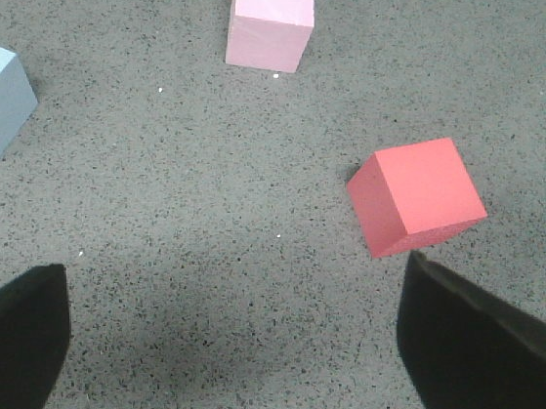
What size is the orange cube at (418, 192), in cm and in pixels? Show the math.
Physical size ~ 8.1 cm
Edges: (357, 215), (467, 175)
Size in pixels = sqrt((467 - 357)**2 + (215 - 175)**2) = 117 px
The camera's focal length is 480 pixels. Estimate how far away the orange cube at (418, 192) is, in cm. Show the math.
Depth = focal length * physical size / size in pixels = 480 * 8.1 / 117 = 33.2 cm
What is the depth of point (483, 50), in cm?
46.3
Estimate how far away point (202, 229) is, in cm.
35.5
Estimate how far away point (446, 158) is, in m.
0.336
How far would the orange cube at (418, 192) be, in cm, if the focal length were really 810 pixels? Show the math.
Depth = focal length * physical size / size in pixels = 810 * 8.1 / 117 = 56.1 cm
